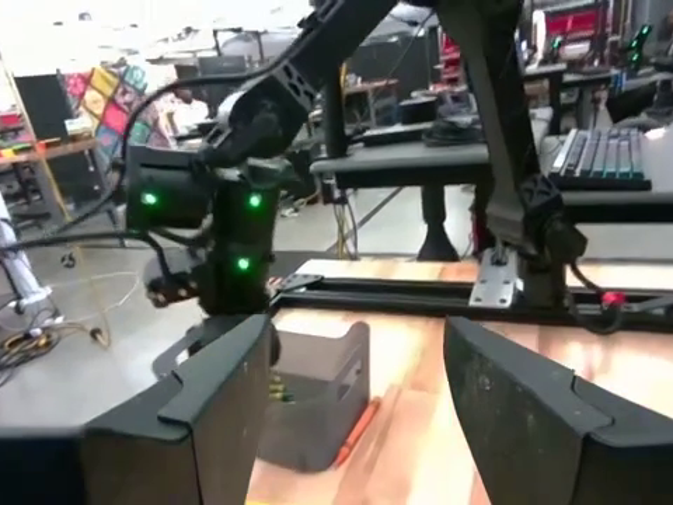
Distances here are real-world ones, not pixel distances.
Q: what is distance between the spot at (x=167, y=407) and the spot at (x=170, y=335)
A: Looks like 2577 mm.
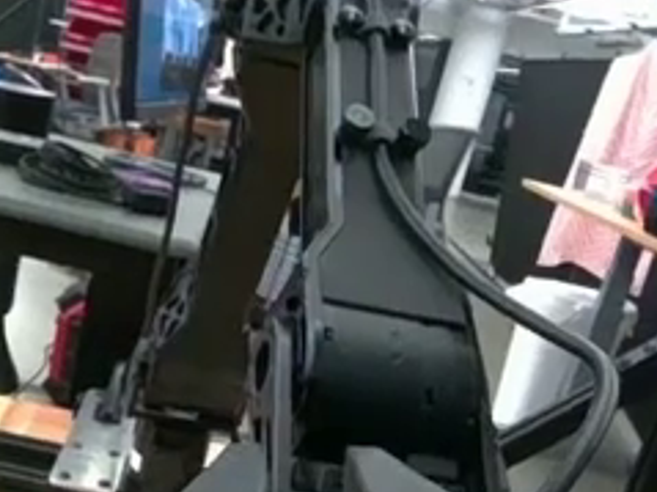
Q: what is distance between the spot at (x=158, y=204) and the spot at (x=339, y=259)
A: Looks like 749 mm.
